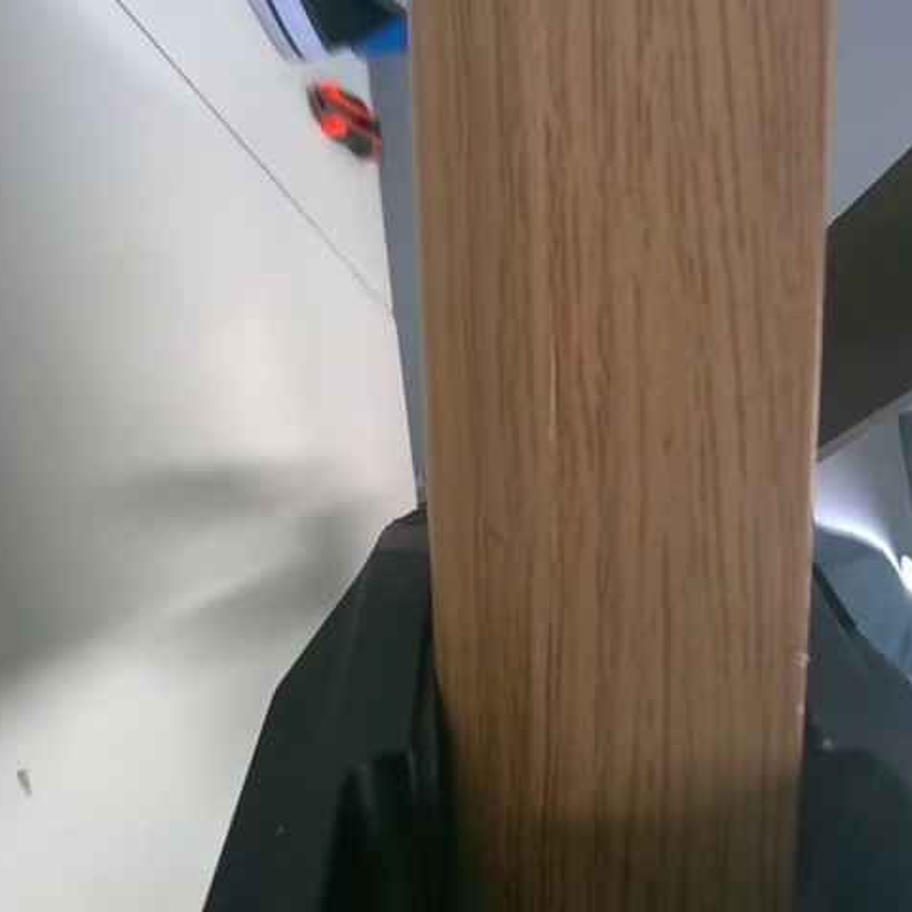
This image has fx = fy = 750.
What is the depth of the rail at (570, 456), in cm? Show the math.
True span ~ 2.9 cm
Edge pixels: (426, 456), (814, 456)
Apparent span = 814 - 426 = 388 px
Distance from the camera = focal length * true span / apparent span = 750 * 2.9 / 388 = 5.6 cm
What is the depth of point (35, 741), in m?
0.17
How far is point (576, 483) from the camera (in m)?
0.06
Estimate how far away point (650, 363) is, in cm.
5.5
